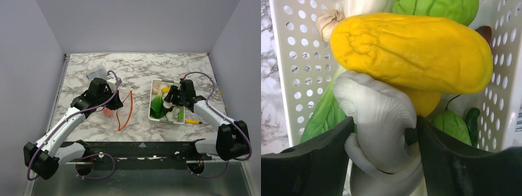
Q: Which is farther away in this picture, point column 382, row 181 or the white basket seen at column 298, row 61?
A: The white basket seen at column 298, row 61 is the more distant one.
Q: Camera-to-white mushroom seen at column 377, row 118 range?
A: I'd estimate 10.0 centimeters.
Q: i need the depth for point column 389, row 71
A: I'd say 9.7 centimeters.
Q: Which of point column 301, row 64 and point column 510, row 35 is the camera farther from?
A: Probably point column 301, row 64.
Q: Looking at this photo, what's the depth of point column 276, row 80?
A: 29.8 centimeters from the camera.
